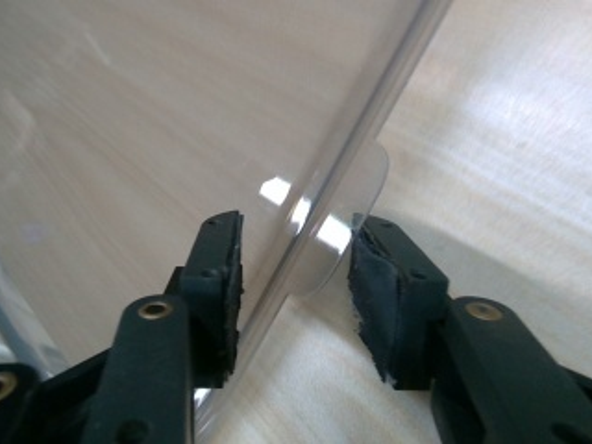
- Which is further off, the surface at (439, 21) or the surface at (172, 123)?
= surface at (172, 123)
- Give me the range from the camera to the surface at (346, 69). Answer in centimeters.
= 13.1
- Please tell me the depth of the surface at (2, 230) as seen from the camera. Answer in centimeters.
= 18.6
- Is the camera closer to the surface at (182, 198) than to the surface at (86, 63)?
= Yep
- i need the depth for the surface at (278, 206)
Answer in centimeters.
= 13.1
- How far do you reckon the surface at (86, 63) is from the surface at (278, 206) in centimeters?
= 13.1
